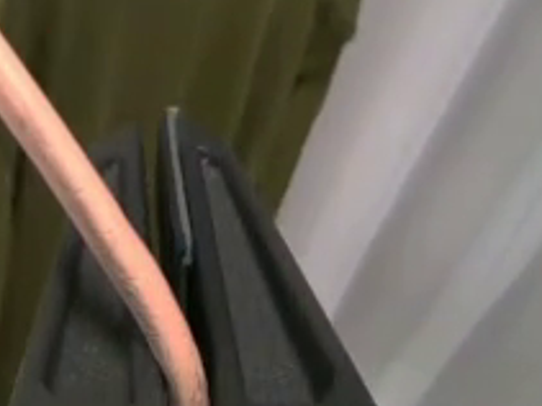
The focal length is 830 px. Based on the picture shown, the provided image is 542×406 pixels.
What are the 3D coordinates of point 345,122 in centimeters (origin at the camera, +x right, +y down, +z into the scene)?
(9.4, -11.1, 118.3)

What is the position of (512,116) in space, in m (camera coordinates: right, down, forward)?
(0.285, -0.107, 1.101)

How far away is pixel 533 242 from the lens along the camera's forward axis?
1.183 metres

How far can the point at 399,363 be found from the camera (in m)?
1.328

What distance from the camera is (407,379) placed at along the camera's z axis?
133.8cm

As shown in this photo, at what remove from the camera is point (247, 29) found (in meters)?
0.531

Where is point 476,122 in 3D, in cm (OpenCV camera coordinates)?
(24.6, -10.2, 111.2)

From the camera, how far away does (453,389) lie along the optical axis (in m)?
1.341

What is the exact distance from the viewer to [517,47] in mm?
1059

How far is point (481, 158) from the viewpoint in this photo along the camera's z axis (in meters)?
1.134

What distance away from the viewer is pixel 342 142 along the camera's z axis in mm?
1196

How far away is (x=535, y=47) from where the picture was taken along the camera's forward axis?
1055 millimetres
